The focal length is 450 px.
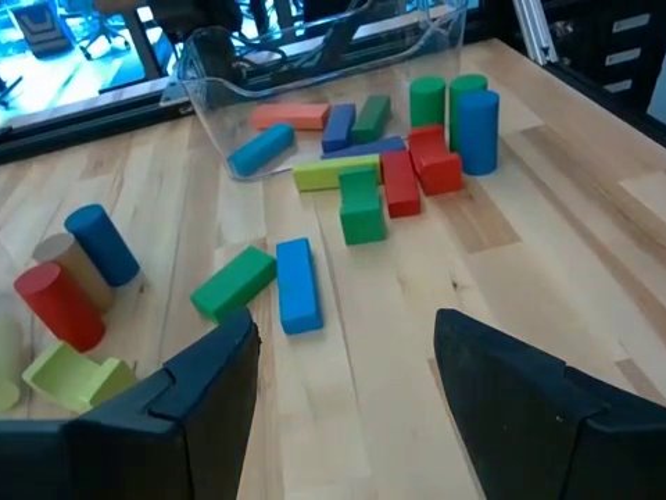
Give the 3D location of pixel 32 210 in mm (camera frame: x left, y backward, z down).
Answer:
(330, -470, -43)

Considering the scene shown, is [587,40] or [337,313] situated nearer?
[337,313]

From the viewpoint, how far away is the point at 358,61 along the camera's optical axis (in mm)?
584

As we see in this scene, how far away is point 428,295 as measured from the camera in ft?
0.954

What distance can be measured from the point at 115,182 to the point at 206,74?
171 millimetres

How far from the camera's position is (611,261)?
0.937ft

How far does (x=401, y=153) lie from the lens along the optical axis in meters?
0.394

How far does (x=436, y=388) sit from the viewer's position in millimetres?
242

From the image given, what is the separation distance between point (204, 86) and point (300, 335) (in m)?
0.224

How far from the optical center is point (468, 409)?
9.0 cm

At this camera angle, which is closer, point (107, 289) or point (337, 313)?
point (337, 313)

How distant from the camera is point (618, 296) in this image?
0.872 ft

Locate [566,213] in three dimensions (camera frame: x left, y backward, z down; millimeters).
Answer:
(-163, -324, -26)

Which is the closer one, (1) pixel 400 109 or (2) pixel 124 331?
(2) pixel 124 331

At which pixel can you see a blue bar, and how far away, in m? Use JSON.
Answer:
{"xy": [297, 284], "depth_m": 0.298}

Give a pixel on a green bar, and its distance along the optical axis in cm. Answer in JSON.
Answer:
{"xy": [233, 282], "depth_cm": 30.9}

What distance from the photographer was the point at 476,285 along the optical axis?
0.951ft

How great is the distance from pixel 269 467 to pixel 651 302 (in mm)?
228

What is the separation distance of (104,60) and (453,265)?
446.6 cm
